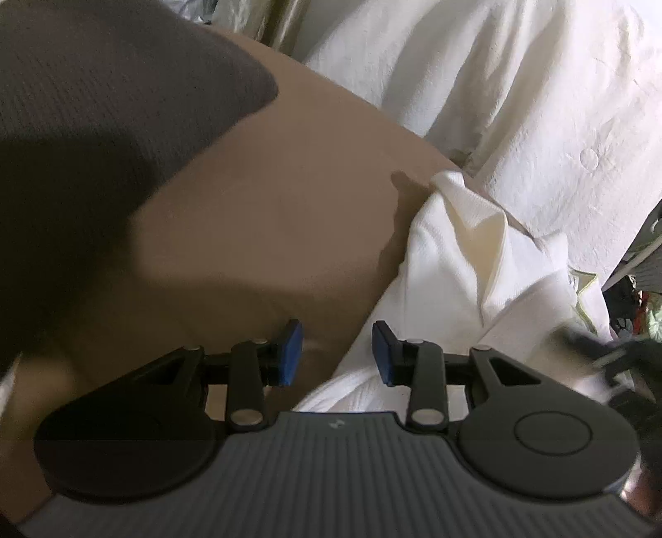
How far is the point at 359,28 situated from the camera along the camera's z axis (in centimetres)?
43.0

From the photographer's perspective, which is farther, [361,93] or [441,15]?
[361,93]

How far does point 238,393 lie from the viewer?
0.236ft

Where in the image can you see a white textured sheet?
(517,91)

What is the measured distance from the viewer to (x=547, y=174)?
40.6cm

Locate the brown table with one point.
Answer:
[248, 207]

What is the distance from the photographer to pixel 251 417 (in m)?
0.063

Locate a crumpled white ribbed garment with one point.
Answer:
(455, 269)

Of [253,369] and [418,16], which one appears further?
[418,16]

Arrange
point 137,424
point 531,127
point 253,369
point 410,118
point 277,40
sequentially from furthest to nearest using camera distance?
1. point 277,40
2. point 410,118
3. point 531,127
4. point 253,369
5. point 137,424

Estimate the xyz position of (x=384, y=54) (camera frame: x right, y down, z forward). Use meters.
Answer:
(0.089, -0.392, 0.452)

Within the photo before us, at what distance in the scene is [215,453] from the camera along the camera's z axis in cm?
5.1

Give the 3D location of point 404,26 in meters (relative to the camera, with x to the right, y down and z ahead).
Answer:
(0.122, -0.433, 0.409)

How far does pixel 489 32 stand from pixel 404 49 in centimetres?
16.1

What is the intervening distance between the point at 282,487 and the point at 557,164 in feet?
1.836

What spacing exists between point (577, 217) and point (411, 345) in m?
0.557

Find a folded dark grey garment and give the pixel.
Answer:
(104, 104)

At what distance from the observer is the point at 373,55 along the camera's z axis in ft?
1.500

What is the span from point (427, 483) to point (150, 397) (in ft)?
0.221

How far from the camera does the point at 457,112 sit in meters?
0.452

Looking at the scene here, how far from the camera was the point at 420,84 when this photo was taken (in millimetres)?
451
